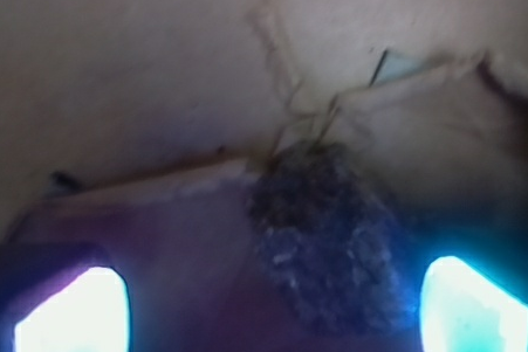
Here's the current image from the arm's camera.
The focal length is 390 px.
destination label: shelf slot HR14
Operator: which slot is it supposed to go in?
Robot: slot HR14
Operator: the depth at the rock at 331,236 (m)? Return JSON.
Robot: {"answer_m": 0.070}
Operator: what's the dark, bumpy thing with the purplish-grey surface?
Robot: it looks like a rough, dark rock.
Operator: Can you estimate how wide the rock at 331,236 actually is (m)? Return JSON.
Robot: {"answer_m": 0.026}
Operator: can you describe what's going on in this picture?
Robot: it's a dim, blurry close-up of a dark, rough lump in front of a pale surface with some ragged edges and thin strips. two brightly glowing gripper tips show at the lower left and lower right, giving off white, cyan and purple light.
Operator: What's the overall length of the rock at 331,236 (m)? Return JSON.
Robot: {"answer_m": 0.039}
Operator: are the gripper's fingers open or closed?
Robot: open, spread apart
